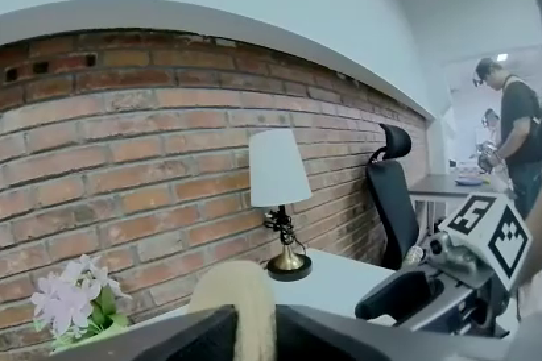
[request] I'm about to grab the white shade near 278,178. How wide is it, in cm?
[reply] 12.5 cm
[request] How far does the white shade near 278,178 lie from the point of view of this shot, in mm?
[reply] 454 mm
